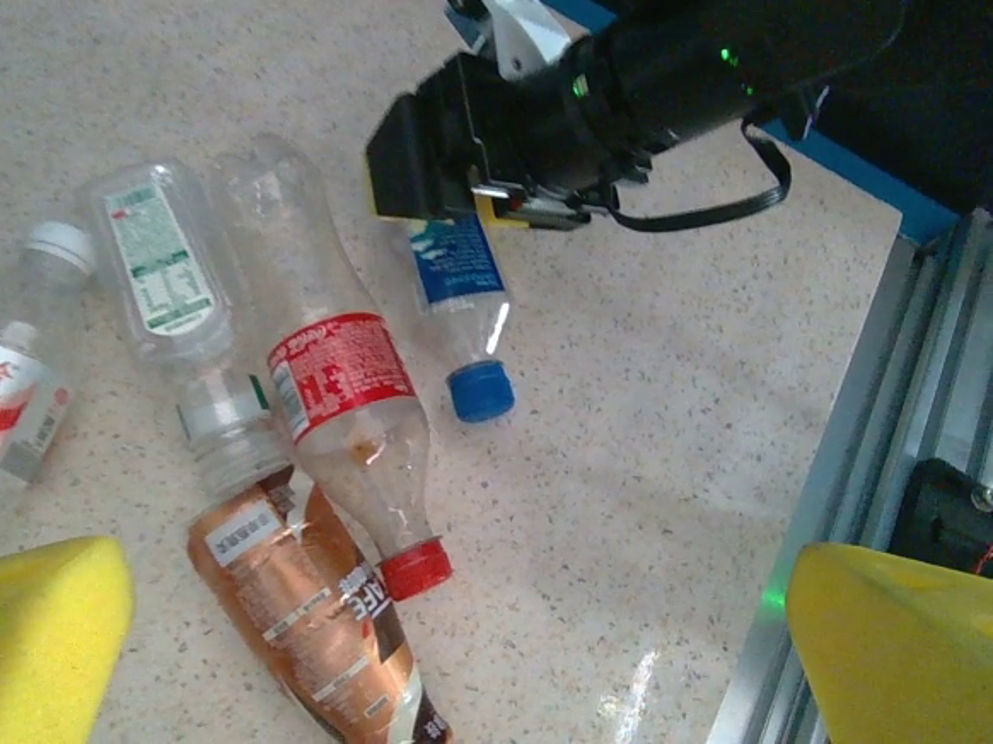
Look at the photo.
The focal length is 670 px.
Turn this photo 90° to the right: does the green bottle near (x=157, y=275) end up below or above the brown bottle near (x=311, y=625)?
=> Above.
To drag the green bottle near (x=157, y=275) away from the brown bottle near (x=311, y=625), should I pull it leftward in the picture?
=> Yes.
